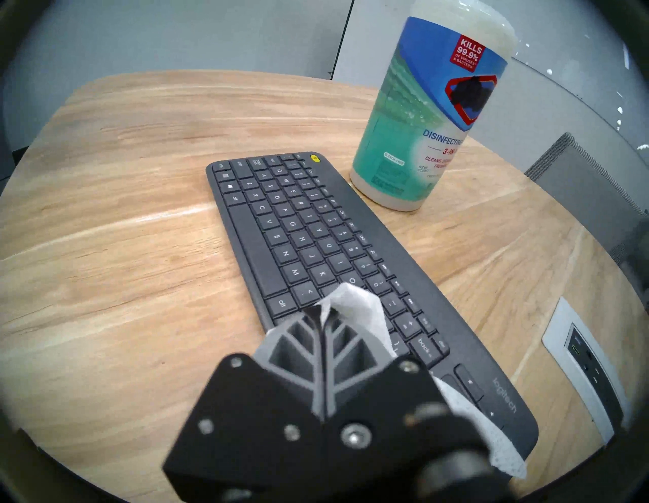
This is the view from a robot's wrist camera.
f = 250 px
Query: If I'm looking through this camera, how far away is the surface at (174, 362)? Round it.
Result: Close to 13 centimeters.
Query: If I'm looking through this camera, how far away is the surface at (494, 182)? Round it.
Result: Close to 48 centimeters.
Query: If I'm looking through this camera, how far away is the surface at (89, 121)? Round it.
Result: Close to 27 centimeters.
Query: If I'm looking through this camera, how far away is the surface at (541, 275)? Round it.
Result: Close to 29 centimeters.
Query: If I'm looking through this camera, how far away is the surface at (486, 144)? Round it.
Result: Close to 214 centimeters.
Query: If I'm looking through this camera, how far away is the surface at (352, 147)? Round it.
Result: Close to 39 centimeters.
